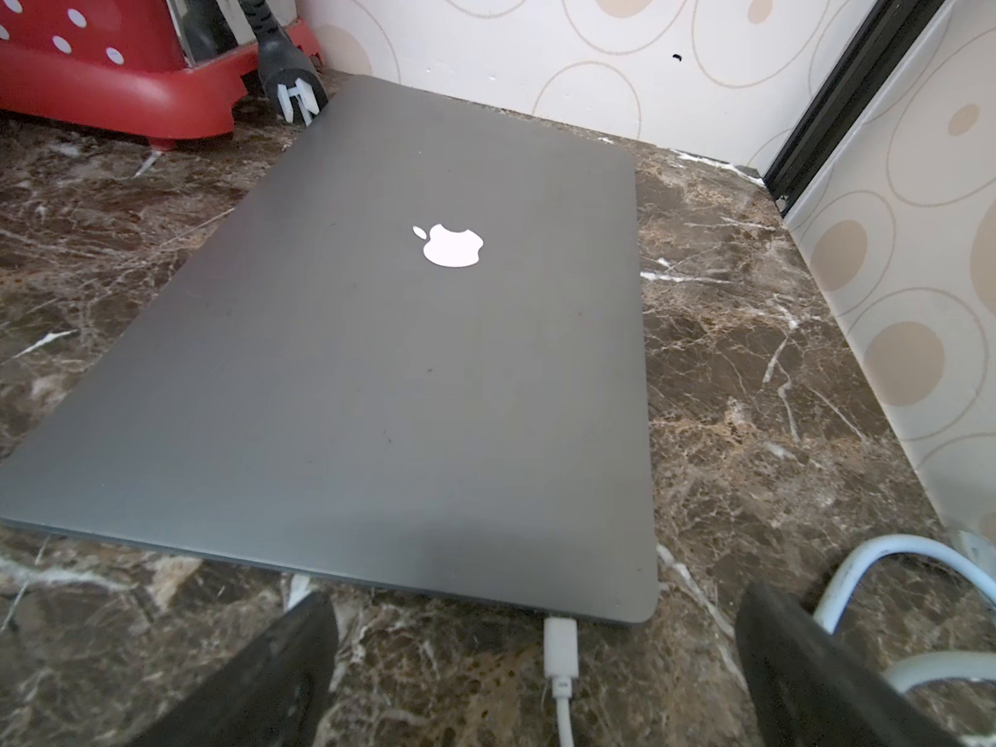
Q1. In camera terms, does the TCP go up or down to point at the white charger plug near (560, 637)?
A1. Down

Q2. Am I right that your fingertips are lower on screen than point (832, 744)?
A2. No

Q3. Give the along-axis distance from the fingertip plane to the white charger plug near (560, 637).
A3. 0.9 in

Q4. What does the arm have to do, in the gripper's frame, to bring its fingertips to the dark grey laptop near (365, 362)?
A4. Left: 2.9 in / up: 0.5 in / forward: 3.7 in

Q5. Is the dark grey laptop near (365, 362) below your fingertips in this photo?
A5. No

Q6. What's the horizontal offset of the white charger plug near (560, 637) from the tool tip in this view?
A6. Right: 0.2 in

